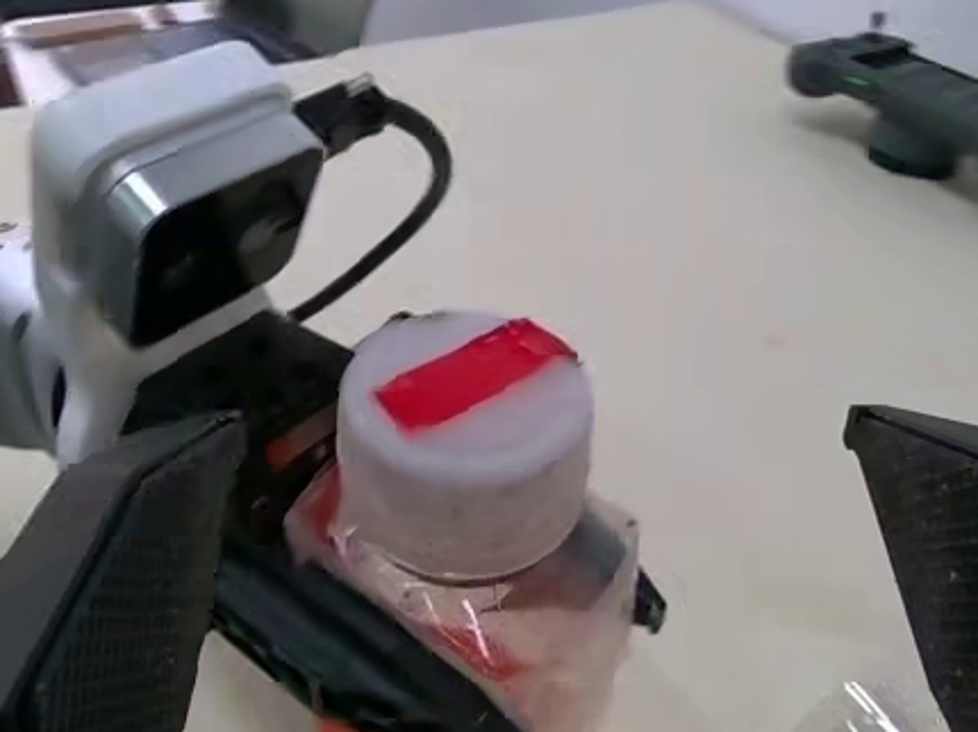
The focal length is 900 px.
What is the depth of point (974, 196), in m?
0.590
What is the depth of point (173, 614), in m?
0.080
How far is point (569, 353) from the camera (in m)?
0.137
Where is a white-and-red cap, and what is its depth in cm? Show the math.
Location: (465, 410)
Opposite edges: (458, 576), (470, 315)
Apparent size = √((470 − 458)² + (576 − 315)²) = 261 px
Actual size ≈ 4.0 cm
Distance = focal length × actual size ÷ apparent size = 900 × 4.0 ÷ 261 = 13.8 cm
